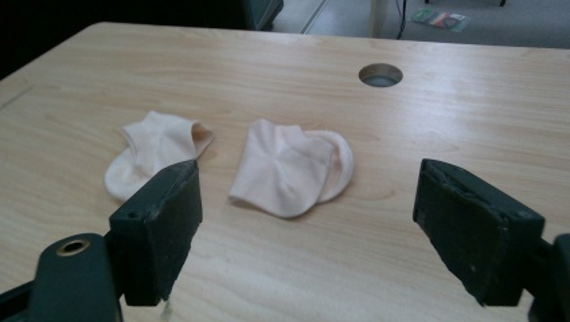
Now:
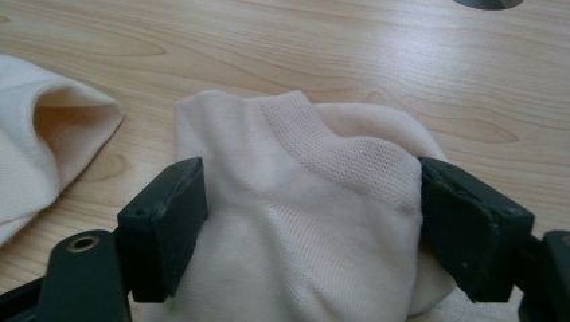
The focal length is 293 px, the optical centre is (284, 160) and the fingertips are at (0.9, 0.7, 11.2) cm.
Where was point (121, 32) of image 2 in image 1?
[210, 104]
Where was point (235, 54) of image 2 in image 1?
[261, 111]
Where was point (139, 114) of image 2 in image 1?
[220, 136]
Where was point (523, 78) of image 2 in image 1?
[387, 116]
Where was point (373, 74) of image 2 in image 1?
[322, 116]
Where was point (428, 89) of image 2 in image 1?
[345, 121]
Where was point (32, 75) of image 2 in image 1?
[182, 120]
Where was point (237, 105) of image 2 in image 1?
[272, 127]
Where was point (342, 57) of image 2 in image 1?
[309, 110]
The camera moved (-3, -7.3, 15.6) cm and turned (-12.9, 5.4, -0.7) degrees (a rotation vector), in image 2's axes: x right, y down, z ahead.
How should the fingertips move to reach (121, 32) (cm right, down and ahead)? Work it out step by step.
In image 1: (210, 104)
Lens distortion: small
Corrected for the turn = (210, 104) rotated by (12.9, -5.4, 0.7) degrees = (174, 27)
Disparity in x = 174 − 121 = 53 px
Pixels from centre = 174 − 284 = -110 px
Depth = (focal length × move right − pixels from centre × move ahead) / disparity = (293 × (-3) − (-110) × 15.6) / 53 = (-879 − (-1716)) / 53 = 837 / 53 = 15.8 cm
Right of the camera = (x − centre x) × depth / focal length = (121 − 284) × 15.8 / 293 = -8.8 cm
Down from the camera = (y − centre y) × depth / focal length = (32 − 160) × 15.8 / 293 = -6.9 cm
From the fingertips = (right, down, depth) − fingertips = (-8.8, -6.9, 15.8) − (0.9, 0.7, 11.2) = (-9.7, -7.6, 4.6) cm
Would the fingertips close on that exact spot? no
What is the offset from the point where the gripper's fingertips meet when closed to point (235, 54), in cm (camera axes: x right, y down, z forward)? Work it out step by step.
In image 1: (261, 111)
Lens distortion: small
Corrected for the turn = (261, 111) rotated by (12.9, -5.4, 0.7) degrees = (231, 38)
Disparity in y = 38 − 54 = -16 px
Pixels from centre = 38 − 160 = -122 px
Depth = (focal length × move down − pixels from centre × move ahead) / disparity = (293 × (-7.3) − (-122) × 15.6) / (-16) = (-2138.9 − (-1903.2)) / (-16) = -235.7 / (-16) = 14.7 cm
Right of the camera = (x − centre x) × depth / focal length = (235 − 284) × 14.7 / 293 = -2.5 cm
Down from the camera = (y − centre y) × depth / focal length = (54 − 160) × 14.7 / 293 = -5.3 cm
From the fingertips = (right, down, depth) − fingertips = (-2.5, -5.3, 14.7) − (0.9, 0.7, 11.2) = (-3.4, -6.0, 3.5) cm
Would the fingertips close on that exact spot? no
